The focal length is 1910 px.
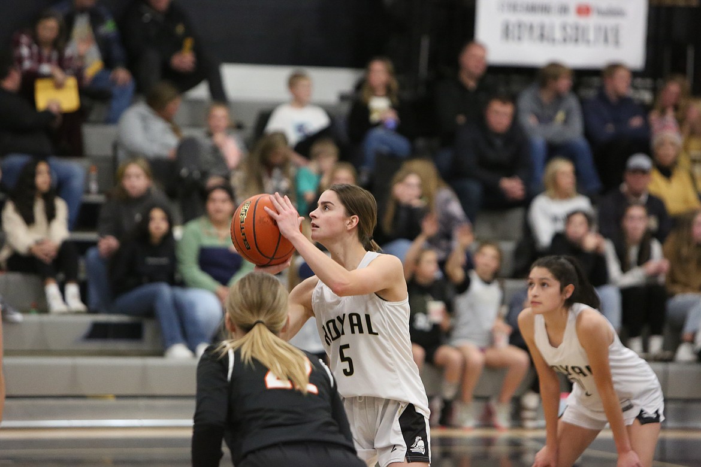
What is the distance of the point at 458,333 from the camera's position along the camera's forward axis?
50.5ft

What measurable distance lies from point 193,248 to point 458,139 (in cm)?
396

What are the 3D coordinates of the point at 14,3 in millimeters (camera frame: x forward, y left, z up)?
(20172, 3552, 2437)

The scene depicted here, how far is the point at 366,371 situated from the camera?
289 inches

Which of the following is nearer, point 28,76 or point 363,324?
point 363,324

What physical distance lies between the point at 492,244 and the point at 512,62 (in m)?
4.81

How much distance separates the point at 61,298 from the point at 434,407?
307 cm

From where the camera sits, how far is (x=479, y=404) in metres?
15.5

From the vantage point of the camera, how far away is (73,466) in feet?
37.0

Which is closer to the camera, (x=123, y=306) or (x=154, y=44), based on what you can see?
(x=123, y=306)

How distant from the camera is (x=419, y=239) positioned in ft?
48.9

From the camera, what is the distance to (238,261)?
15266mm

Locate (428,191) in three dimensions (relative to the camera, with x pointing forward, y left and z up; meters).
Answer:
(16.23, -0.67, 0.36)

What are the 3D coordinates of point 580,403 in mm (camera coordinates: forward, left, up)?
(9328, -1124, -831)

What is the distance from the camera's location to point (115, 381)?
14.2m

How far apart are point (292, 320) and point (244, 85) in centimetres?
1439

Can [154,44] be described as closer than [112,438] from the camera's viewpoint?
No

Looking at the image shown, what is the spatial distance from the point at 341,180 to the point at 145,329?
1.96 meters

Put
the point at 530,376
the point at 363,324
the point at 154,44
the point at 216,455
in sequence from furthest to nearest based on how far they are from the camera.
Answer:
the point at 154,44 → the point at 530,376 → the point at 363,324 → the point at 216,455

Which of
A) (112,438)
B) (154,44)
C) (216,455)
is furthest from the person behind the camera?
(154,44)

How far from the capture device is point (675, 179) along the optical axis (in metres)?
19.3

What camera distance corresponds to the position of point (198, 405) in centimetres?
563

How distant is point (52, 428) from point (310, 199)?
3627 millimetres
